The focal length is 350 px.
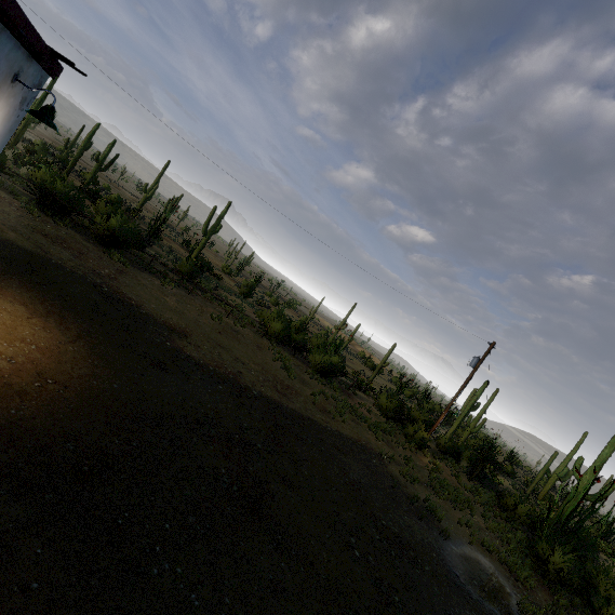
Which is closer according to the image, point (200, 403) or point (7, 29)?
point (7, 29)

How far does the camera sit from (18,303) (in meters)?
6.84

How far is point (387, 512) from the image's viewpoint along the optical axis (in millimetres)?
10333

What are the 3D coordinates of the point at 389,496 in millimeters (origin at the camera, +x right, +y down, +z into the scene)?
(2690, 6249, 11772)

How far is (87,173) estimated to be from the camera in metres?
58.0

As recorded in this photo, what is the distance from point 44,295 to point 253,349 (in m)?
10.5

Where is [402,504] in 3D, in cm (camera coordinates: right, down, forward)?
(317, 660, 1197)

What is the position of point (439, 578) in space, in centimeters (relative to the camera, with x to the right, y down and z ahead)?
(324, 671, 891)

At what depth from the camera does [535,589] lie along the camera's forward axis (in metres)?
13.2

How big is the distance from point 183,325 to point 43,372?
7420mm

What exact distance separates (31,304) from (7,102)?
3976 millimetres

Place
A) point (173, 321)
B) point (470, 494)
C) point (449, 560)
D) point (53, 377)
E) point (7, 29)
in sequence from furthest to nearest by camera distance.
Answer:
point (470, 494)
point (173, 321)
point (449, 560)
point (53, 377)
point (7, 29)

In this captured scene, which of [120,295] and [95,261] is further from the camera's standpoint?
[95,261]

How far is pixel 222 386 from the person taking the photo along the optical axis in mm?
10447

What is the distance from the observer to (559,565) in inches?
567

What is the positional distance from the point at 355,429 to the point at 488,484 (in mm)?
14437

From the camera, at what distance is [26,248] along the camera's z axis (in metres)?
9.46

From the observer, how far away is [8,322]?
607cm

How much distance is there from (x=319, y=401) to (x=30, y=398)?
524 inches

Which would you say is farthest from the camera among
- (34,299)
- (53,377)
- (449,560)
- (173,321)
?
(173,321)

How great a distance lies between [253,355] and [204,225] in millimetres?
21275

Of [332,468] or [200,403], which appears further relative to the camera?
[332,468]

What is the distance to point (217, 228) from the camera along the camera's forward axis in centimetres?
3493
